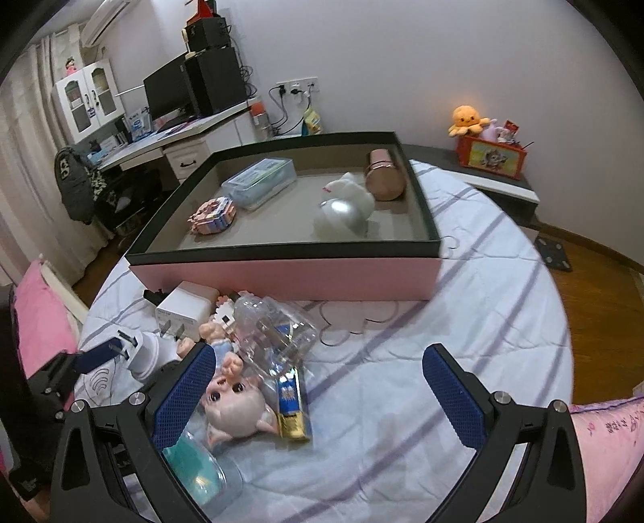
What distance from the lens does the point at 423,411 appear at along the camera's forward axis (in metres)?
0.128

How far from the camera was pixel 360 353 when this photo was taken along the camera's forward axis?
0.163 meters

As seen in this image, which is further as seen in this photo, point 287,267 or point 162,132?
point 162,132

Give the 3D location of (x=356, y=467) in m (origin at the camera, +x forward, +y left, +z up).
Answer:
(0.112, -0.023, -0.113)

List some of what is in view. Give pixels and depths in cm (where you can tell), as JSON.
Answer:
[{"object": "teal-capped clear container", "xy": [201, 471]}, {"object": "doll", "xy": [235, 406], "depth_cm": 12.1}, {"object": "white plush", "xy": [346, 205], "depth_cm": 19.6}, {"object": "desk", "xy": [172, 141], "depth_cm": 91.8}, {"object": "white plug adapter", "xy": [142, 354], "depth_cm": 12.7}, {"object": "clear plastic case", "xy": [257, 181]}]

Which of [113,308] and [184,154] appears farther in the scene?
[184,154]

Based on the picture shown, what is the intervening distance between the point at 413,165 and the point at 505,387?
319mm

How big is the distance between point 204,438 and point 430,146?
4.652 ft

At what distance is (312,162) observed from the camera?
0.332 meters

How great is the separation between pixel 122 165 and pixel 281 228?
1646 millimetres

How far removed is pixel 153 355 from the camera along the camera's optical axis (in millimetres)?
131

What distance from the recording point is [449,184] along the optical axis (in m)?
0.280

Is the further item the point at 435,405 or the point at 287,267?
the point at 287,267

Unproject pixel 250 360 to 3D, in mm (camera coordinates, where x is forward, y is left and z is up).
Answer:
(142, 41, -52)

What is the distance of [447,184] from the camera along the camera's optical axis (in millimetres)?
281

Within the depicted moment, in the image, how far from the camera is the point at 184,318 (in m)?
0.163

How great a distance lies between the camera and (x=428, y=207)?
0.546 ft

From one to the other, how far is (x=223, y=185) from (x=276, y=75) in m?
1.234
